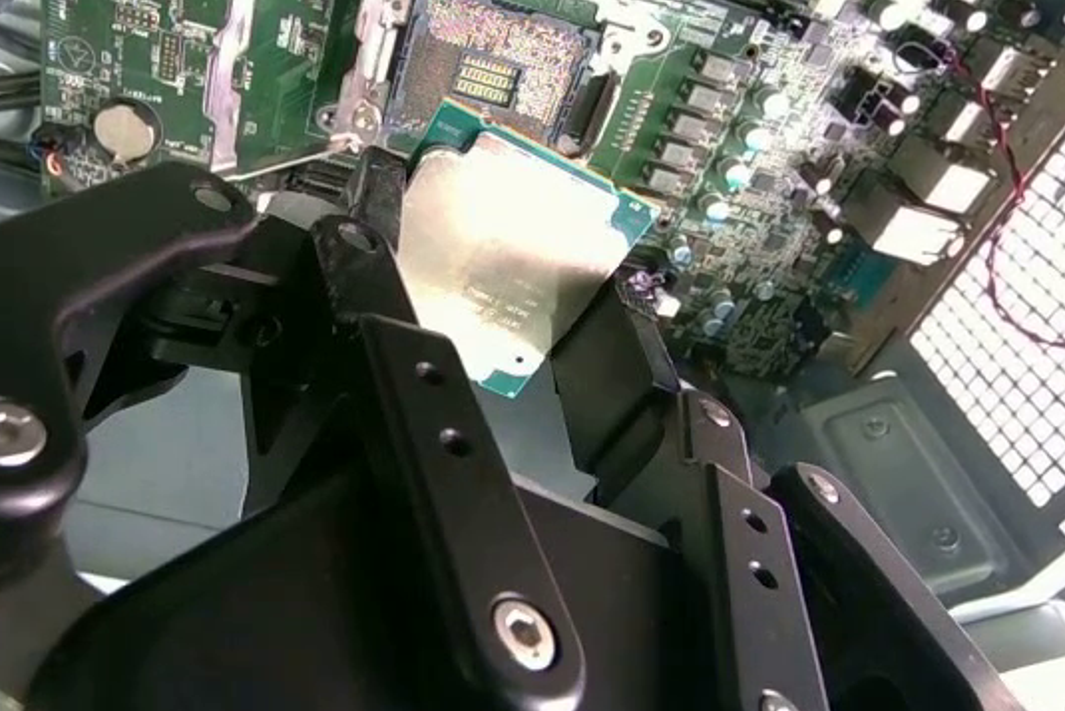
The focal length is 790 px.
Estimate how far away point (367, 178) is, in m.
0.134
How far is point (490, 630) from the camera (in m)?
0.062
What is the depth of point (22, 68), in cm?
27.6
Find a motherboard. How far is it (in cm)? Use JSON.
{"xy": [719, 14], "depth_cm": 24.7}
